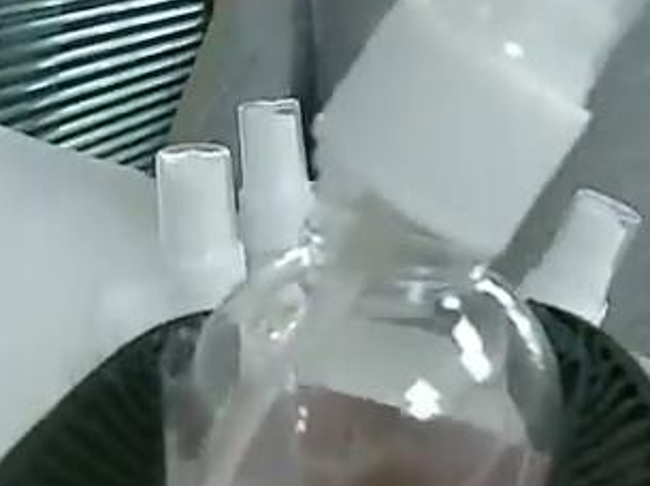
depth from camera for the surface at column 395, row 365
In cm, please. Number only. 10.4
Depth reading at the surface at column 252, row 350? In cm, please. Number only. 10.7
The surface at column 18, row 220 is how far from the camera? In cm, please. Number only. 57.2
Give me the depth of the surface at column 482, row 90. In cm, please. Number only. 9.3
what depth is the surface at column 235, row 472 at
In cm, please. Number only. 10.6
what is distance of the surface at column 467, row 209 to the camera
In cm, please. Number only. 9.6
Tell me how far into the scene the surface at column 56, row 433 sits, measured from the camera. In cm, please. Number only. 10.2
